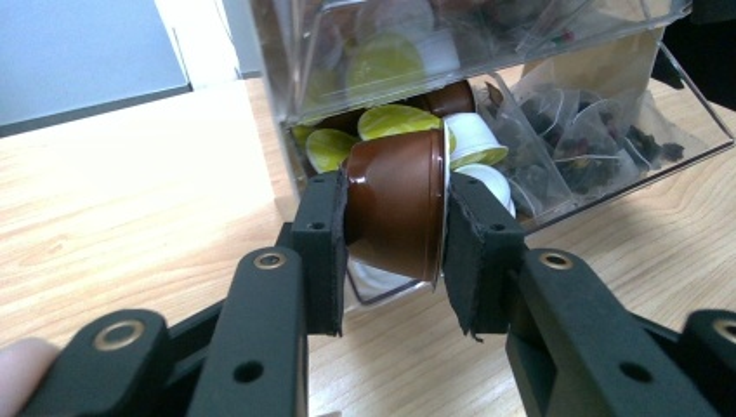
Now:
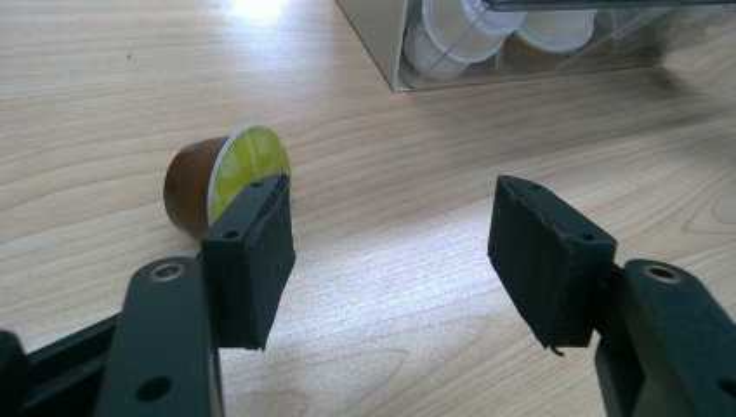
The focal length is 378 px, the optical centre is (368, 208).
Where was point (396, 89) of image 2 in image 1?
hidden
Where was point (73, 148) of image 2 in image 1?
out of view
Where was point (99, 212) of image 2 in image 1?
out of view
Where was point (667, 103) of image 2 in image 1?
[627, 248]
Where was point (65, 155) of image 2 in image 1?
out of view
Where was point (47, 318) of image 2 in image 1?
out of view
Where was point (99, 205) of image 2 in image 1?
out of view
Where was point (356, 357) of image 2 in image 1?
out of view
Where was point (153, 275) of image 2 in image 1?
on the gripper
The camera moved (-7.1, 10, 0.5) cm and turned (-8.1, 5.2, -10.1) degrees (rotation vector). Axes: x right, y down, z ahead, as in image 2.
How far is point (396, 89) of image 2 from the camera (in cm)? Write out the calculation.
In image 1: hidden, so can't triangulate
Depth ≈ 23.7 cm
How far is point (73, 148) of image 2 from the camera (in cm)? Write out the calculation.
In image 1: out of view, so can't triangulate
Depth ≈ 17.4 cm
